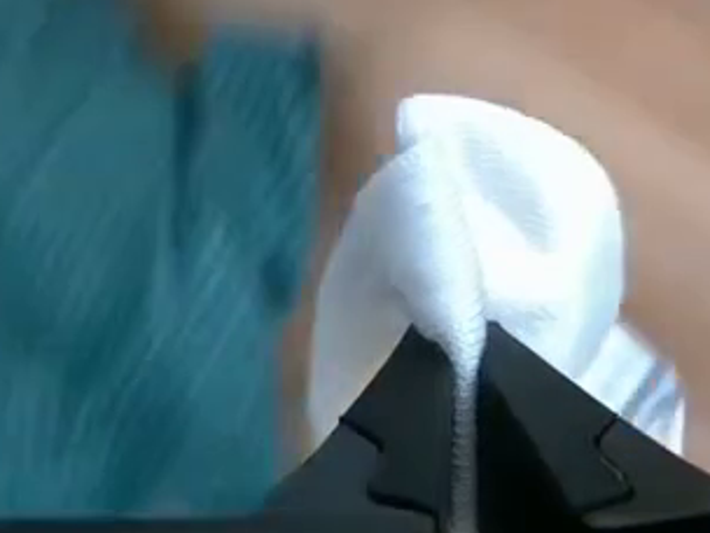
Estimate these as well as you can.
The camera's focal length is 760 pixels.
If you measured straight from the spot at (673,192) to the spot at (244,417) with a ruler, what would you get?
about 17.4 cm
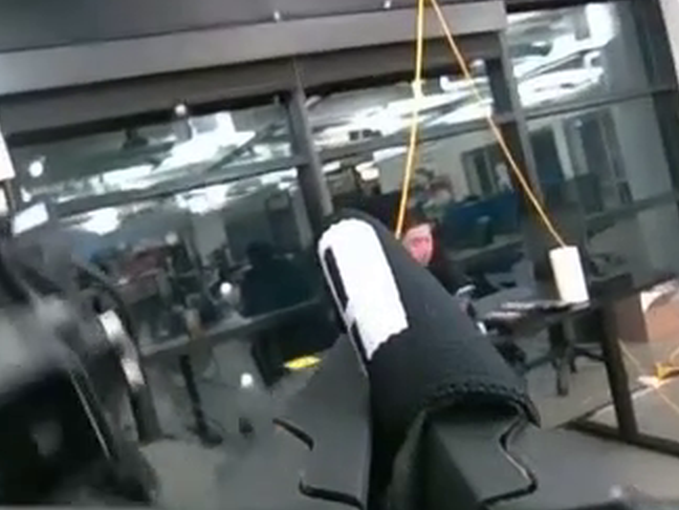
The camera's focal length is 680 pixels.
If you measured straight from the spot at (489,196) to the spot at (198,38) with a ruler, what would you get?
about 198.9 cm
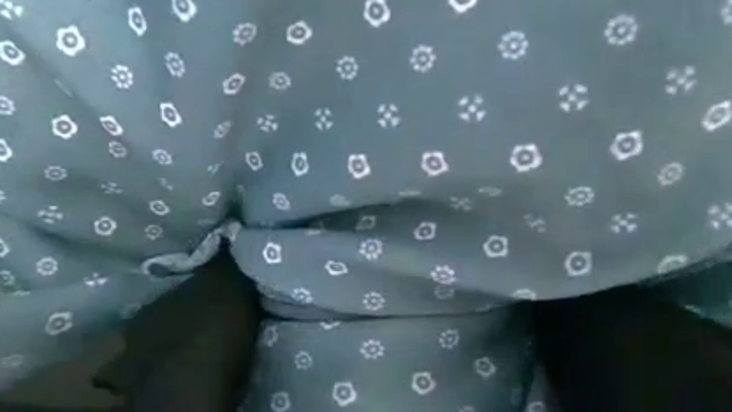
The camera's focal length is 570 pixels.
If you measured straight from the spot at (604,287) to the spot at (161,307) with a ruler, what would you get?
about 6.0 cm
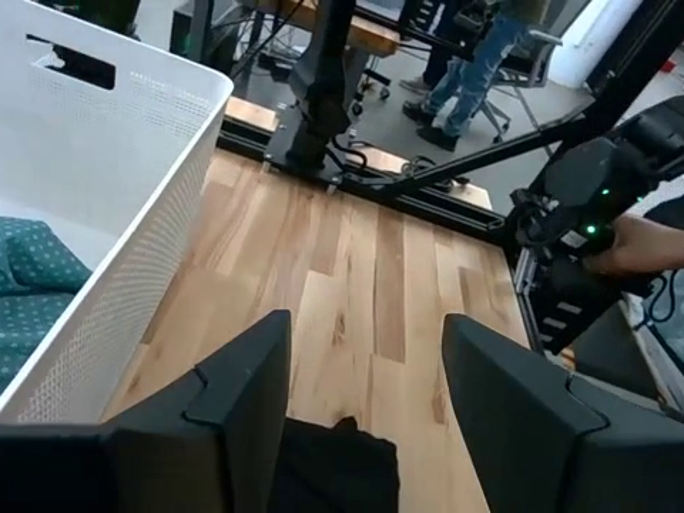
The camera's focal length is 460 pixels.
If you measured straight from the spot at (309,328) to the spot at (446,298) with a ruler, what would you get?
about 22.4 cm
